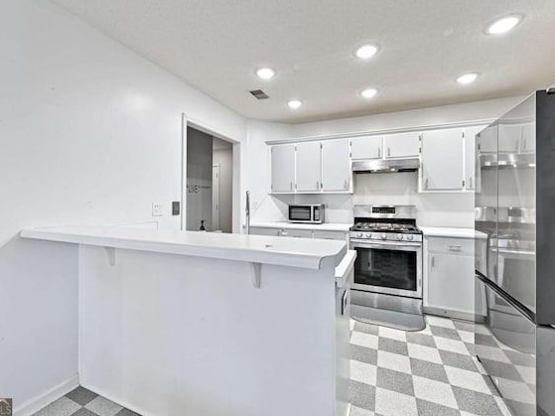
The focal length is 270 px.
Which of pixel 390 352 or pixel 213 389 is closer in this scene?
pixel 213 389

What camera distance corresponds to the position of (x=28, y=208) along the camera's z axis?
1.51 meters

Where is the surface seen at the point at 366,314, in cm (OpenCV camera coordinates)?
(98, 117, 305)

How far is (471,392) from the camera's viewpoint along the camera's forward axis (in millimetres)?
1797

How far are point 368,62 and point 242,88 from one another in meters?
1.29

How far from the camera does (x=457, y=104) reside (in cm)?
345

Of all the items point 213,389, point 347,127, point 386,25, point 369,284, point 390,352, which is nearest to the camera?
point 213,389

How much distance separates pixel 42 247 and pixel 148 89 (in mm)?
1472

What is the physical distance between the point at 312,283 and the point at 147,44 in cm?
217

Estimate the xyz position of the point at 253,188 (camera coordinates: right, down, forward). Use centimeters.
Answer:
(-36, -29, 401)

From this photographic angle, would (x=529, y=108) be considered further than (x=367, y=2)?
No

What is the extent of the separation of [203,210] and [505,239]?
11.6 ft

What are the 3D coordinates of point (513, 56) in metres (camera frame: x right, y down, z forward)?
(1.95, -1.26, 2.33)

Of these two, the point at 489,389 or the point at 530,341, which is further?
the point at 489,389

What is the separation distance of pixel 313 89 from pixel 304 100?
0.33 meters

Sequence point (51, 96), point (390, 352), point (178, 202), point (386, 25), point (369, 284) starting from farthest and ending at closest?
point (369, 284), point (178, 202), point (390, 352), point (386, 25), point (51, 96)

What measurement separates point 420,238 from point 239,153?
2507 millimetres

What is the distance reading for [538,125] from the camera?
1329 mm

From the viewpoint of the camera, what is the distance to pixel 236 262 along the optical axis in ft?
4.25

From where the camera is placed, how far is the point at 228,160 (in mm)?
5264

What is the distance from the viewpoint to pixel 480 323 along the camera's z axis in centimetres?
210

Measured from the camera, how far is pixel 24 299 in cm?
152

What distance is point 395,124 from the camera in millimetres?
3739
